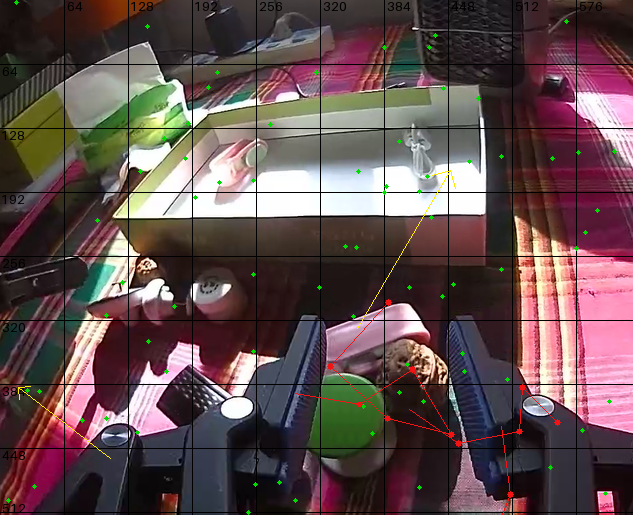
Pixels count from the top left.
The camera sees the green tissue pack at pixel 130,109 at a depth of 42.5 centimetres.
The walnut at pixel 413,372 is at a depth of 14.5 centimetres.
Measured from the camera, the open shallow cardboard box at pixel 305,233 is 21.7 centimetres away.
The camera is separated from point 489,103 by 30.8 centimetres.
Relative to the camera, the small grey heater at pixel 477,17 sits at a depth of 26.7 centimetres.
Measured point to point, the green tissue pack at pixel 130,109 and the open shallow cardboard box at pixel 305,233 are 33.5 centimetres apart.
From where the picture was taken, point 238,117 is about 35.2 centimetres away.
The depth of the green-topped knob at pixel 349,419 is 13.7 centimetres.
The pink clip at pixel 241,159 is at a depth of 32.1 centimetres.
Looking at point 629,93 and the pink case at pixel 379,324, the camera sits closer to the pink case at pixel 379,324.
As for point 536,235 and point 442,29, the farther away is point 442,29.
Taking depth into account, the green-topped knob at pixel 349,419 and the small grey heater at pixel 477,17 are 29.8 centimetres apart.
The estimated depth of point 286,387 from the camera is 9.0 centimetres.
